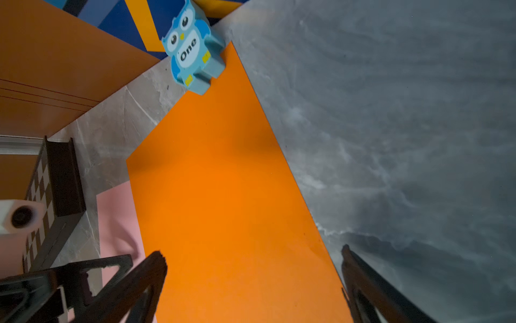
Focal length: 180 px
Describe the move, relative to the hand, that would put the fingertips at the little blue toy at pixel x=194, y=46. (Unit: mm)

52 to the left, 98 up, 118 forward

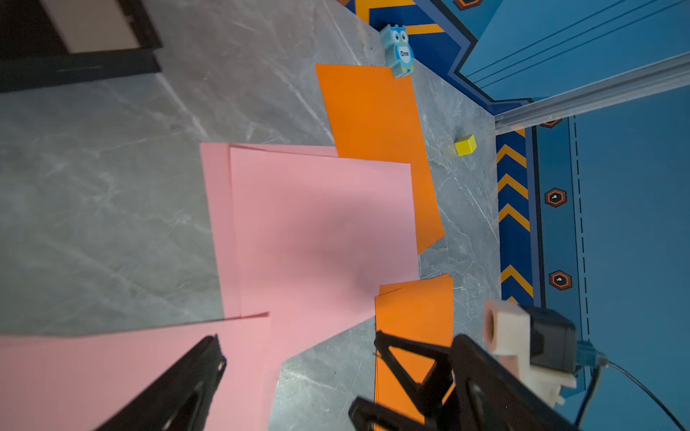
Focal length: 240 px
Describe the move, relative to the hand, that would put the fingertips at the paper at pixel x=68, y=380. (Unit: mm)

184 to the left, 83 down, 36 forward

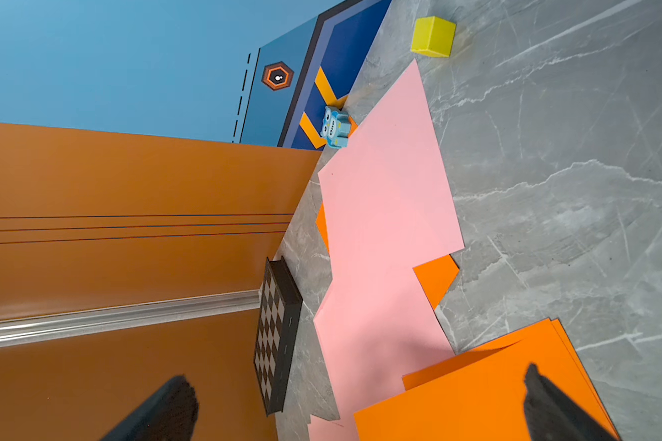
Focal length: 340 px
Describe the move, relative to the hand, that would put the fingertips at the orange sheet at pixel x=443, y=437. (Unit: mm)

75 to the right, 222 down, 120 forward

